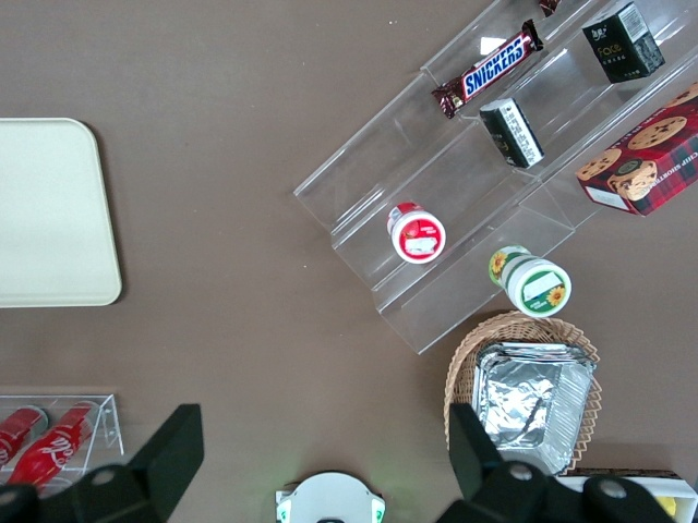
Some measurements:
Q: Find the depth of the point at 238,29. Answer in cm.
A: 52.1 cm.
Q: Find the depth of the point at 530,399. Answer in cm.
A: 63.9 cm.
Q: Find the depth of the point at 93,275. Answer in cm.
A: 60.7 cm.
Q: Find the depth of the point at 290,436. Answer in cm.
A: 69.9 cm.
